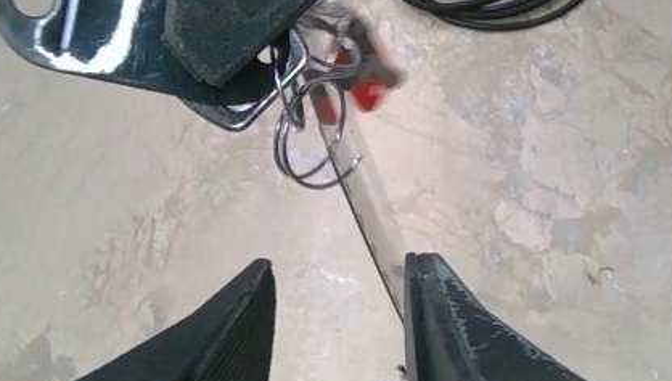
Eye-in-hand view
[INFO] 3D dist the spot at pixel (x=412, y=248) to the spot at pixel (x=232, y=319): 344 millimetres
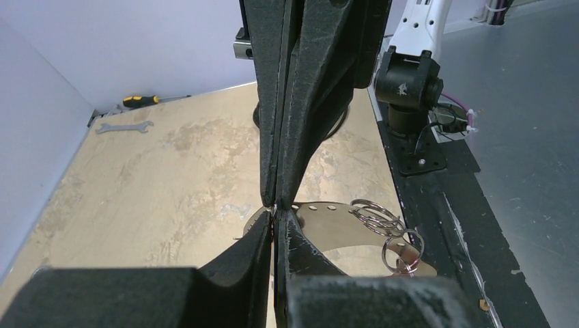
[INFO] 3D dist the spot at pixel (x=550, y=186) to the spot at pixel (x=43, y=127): 986 millimetres
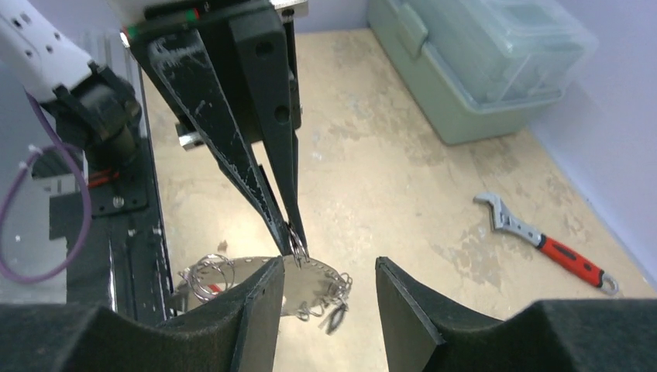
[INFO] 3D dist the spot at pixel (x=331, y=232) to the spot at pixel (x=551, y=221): 391 millimetres
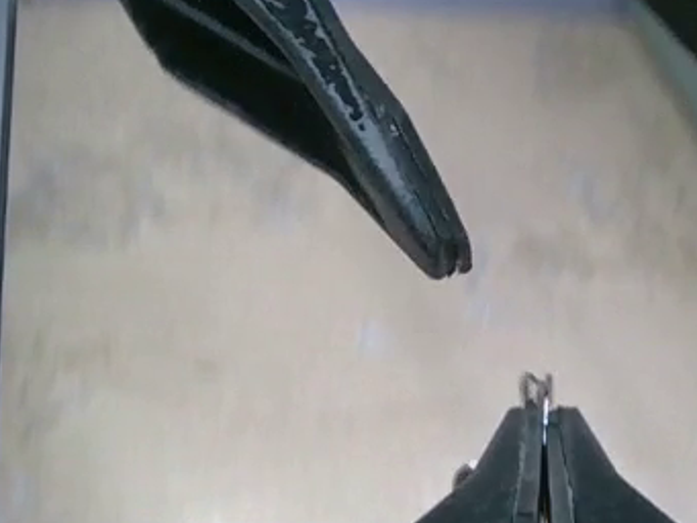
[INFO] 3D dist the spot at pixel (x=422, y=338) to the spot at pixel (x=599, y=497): 417 millimetres
